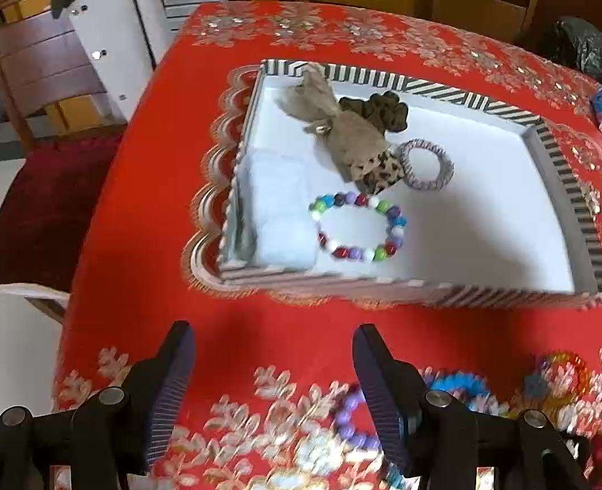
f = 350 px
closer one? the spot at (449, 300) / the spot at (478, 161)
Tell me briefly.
The spot at (449, 300) is closer.
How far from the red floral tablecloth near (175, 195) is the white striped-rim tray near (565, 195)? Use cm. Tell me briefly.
37.9 cm
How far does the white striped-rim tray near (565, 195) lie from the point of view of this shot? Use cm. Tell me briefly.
28.6 cm.
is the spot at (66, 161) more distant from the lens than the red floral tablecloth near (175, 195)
yes
